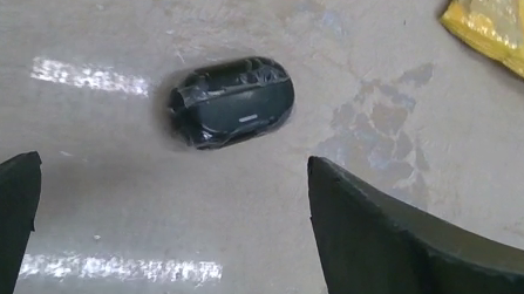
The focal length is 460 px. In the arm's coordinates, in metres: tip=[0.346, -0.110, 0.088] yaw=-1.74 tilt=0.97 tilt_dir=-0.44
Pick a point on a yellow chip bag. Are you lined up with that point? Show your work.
Yellow chip bag: at (507, 9)
Going straight down, the gripper lands at: (118, 152)
Offset right in the image ≈ 0.253 m
Offset up in the image ≈ 0.091 m
Image right, in the arm's axes = (cos(yaw), sin(yaw)) = (cos(-1.74), sin(-1.74)) = (-0.168, -0.986)
Image up, in the arm's axes = (-sin(yaw), cos(yaw)) = (0.986, -0.168)
Move = offset right * image right + offset up * image up = 0.253 * (-0.168, -0.986) + 0.091 * (0.986, -0.168) = (0.047, -0.265) m
Target = tip + move = (0.346, -0.110) + (0.047, -0.265) = (0.393, -0.375) m
Length of the move = sqrt(0.047^2 + (-0.265)^2) = 0.269 m
Lined up (within 0.02 m)? 0.269 >= 0.02, so no
